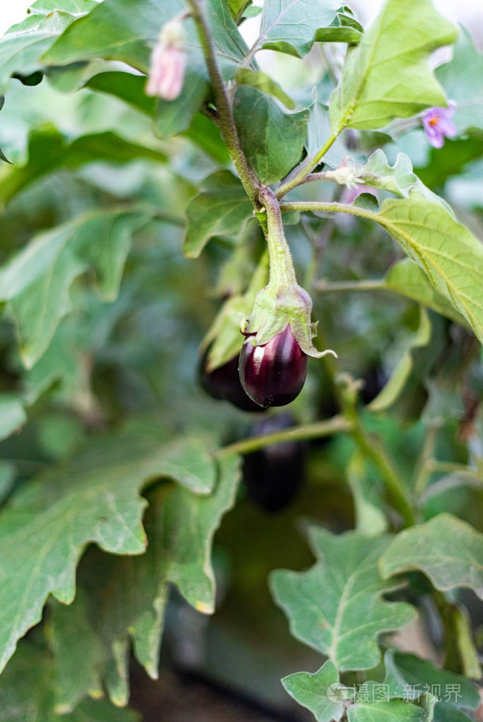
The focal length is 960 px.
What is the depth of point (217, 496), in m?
0.576
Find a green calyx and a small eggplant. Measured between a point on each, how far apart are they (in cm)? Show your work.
Green calyx: at (280, 292), depth ≈ 43.0 cm
Small eggplant: at (272, 369), depth ≈ 42.4 cm
Offset across the image ≈ 3.5 cm
Depth offset = 43.0 - 42.4 = 0.6 cm
Total distance = √(offset across the image² + depth offset²) = √(3.5² + 0.6²) = 3.6 cm
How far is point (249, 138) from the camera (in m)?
0.448
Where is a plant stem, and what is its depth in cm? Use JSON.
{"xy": [289, 435], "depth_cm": 60.3}
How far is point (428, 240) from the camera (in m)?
0.434
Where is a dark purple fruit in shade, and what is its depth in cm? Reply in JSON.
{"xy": [274, 467], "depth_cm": 69.3}
